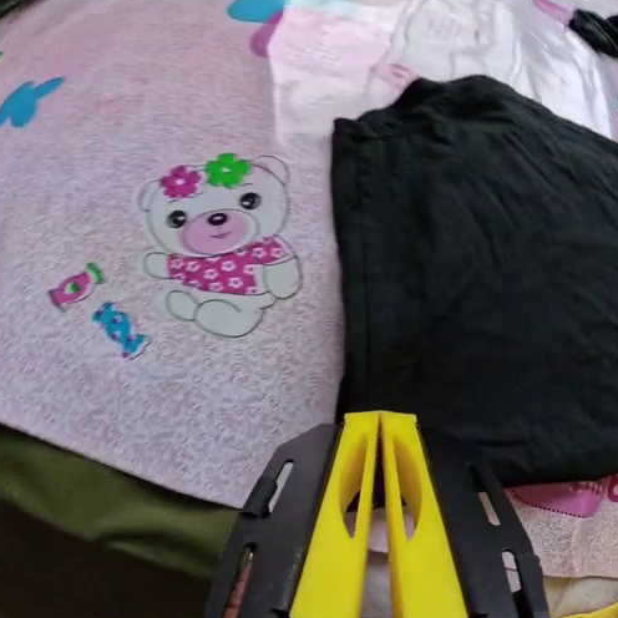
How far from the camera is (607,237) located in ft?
1.097

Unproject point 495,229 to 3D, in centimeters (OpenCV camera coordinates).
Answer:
(17.0, -8.4, 30.8)

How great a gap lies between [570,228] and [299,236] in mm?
293

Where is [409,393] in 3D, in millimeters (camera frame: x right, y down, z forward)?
(76, 62, 256)

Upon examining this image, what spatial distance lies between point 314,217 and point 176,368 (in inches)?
6.66

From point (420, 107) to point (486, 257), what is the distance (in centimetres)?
18.1

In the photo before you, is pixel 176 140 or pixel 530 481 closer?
pixel 530 481

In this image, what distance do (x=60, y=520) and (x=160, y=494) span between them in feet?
0.341

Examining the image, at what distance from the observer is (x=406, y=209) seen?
0.307 m

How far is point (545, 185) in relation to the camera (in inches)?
13.47

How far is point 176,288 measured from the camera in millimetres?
287

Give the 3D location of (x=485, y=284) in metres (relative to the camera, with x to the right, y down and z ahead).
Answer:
(0.152, -0.028, 0.290)

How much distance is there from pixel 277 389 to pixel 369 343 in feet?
0.259

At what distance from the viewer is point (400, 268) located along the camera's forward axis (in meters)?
0.285

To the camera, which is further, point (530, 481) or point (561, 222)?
point (561, 222)

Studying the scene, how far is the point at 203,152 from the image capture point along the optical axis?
329 mm

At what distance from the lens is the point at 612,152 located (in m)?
0.386

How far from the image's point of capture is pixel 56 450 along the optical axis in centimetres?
24.0

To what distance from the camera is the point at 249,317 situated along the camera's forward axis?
28.3 centimetres

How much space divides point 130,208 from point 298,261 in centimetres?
16.3

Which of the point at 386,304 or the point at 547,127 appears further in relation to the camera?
the point at 547,127
